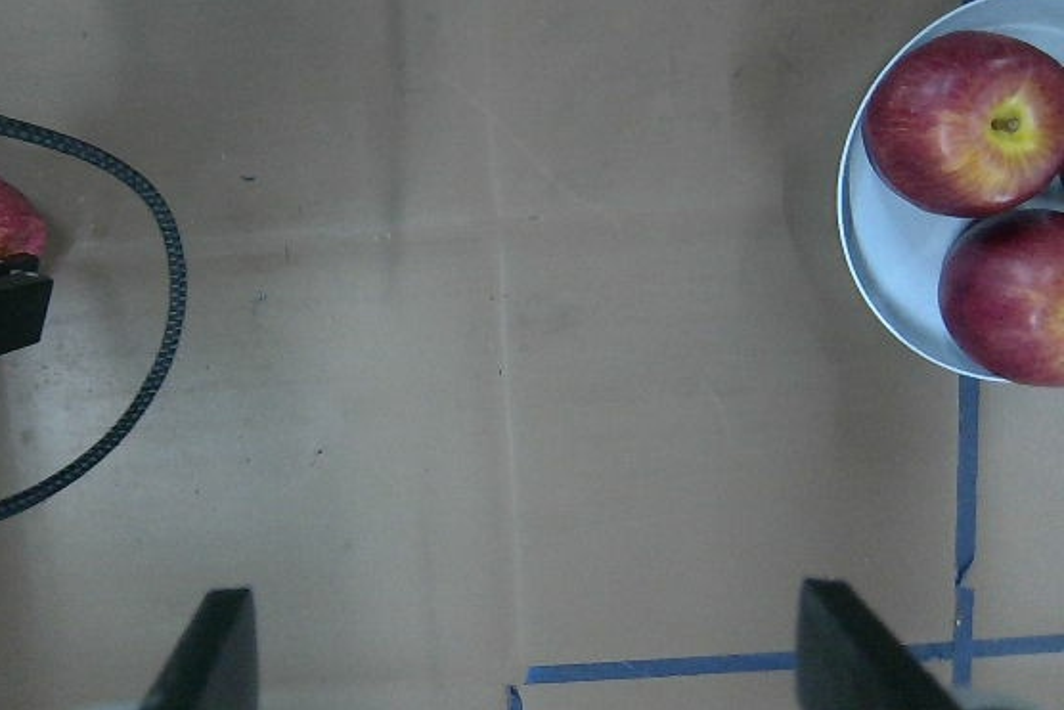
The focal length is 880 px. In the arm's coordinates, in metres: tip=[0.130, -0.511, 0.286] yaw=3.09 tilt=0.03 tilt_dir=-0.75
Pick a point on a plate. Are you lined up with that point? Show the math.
Plate: pixel (896, 245)
Spot straight below the gripper: (494, 358)
Offset right in the image ≈ 0.194 m
Offset up in the image ≈ 0.054 m
Image right, in the arm's axes = (cos(yaw), sin(yaw)) = (cos(3.09), sin(3.09)) = (-0.999, 0.052)
Image up, in the arm's axes = (-sin(yaw), cos(yaw)) = (-0.052, -0.999)
Move = offset right × image right + offset up × image up = 0.194 × (-0.999, 0.052) + 0.054 × (-0.052, -0.999) = (-0.197, -0.044) m
New position = tip + move = (0.130, -0.511) + (-0.197, -0.044) = (-0.067, -0.555) m
Distance to move = √((-0.197)² + (-0.044)²) = 0.202 m
Lined up (within 0.02 m)? 0.202 ≥ 0.02, so no
